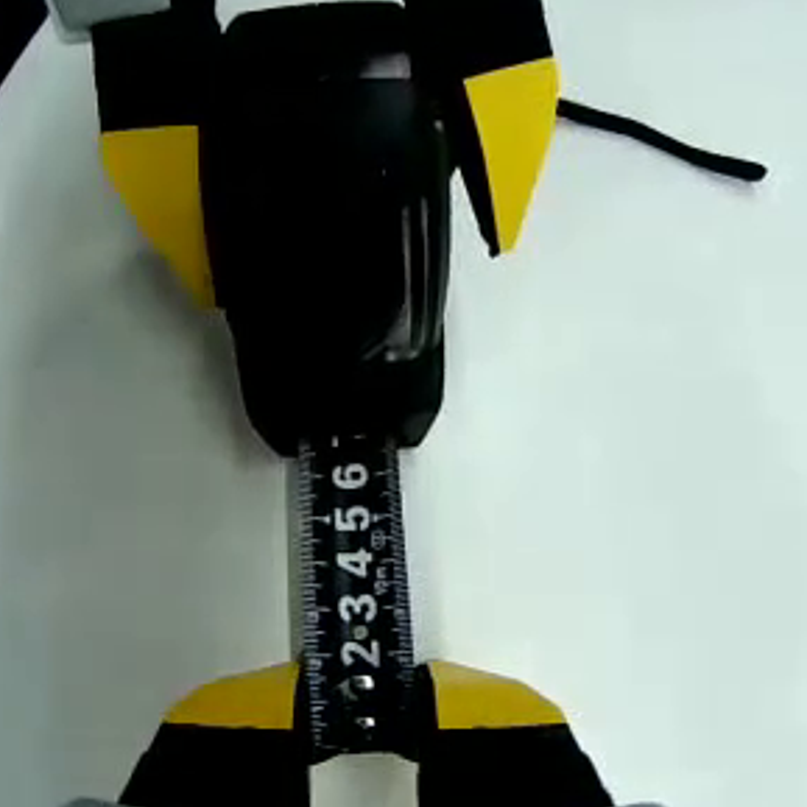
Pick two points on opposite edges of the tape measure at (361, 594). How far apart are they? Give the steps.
Physical size: about 2.2 cm
Edges: (302, 600), (408, 591)
Apparent size = sqrt((408 - 302)^2 + (600 - 591)^2) = 106 px
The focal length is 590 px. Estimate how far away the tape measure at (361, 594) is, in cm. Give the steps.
Depth = focal length * physical size / apparent size = 590 * 2.2 / 106 = 12.2 cm
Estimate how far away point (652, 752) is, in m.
0.112
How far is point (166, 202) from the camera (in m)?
0.111
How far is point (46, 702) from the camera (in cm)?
12.0
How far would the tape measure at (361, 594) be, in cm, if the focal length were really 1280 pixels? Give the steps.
Depth = focal length * physical size / apparent size = 1280 * 2.2 / 106 = 26.6 cm
